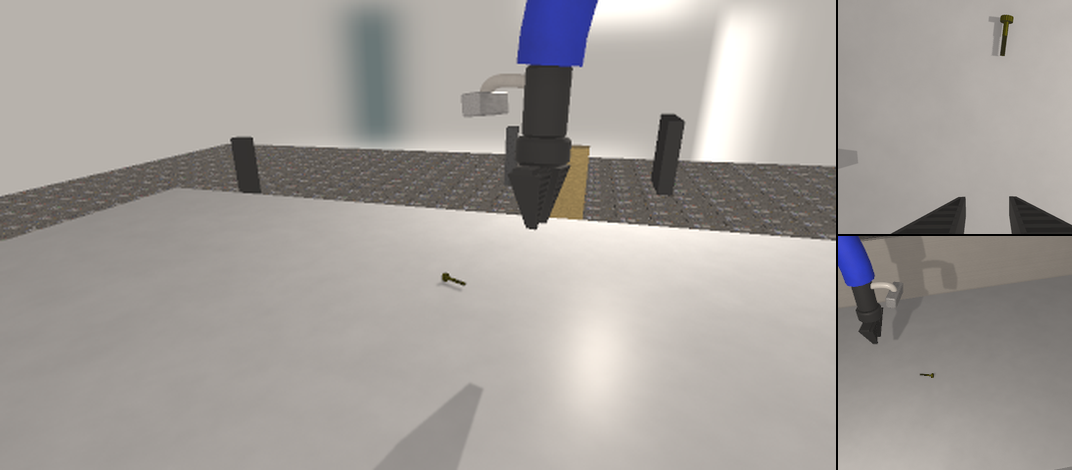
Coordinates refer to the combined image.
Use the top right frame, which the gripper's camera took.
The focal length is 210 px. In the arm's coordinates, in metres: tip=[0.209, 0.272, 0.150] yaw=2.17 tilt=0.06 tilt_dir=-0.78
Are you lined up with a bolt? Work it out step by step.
Bolt: pixel (1006, 23)
Going straight down, the gripper lands at: (993, 148)
Offset right in the picture ≈ 0.014 m
Offset up in the picture ≈ 0.121 m
Picture right, in the arm's axes = (cos(yaw), sin(yaw)) = (cos(2.17), sin(2.17)) = (-0.564, 0.826)
Picture up, in the arm's axes = (-sin(yaw), cos(yaw)) = (-0.826, -0.564)
Move = offset right × picture right + offset up × picture up = 0.014 × (-0.564, 0.826) + 0.121 × (-0.826, -0.564) = (-0.108, -0.057) m
Goal = tip + move = (0.209, 0.272) + (-0.108, -0.057) = (0.101, 0.215) m
Distance to move = √((-0.108)² + (-0.057)²) = 0.122 m
Lined up (within 0.02 m)? 0.122 ≥ 0.02, so no
